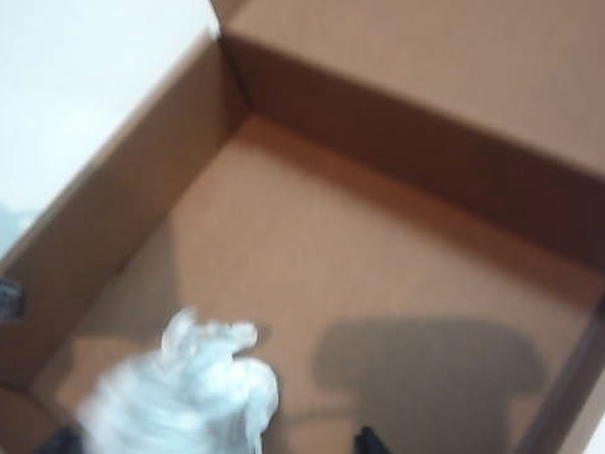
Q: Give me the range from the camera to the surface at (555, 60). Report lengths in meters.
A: 0.212 meters.
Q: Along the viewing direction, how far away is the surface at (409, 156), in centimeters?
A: 24.8 centimeters.
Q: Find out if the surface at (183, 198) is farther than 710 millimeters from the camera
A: No.
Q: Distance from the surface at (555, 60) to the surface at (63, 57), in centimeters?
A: 29.1 centimeters.
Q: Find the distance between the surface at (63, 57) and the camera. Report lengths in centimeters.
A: 36.2 centimeters.
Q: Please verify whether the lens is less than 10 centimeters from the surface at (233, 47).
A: No.
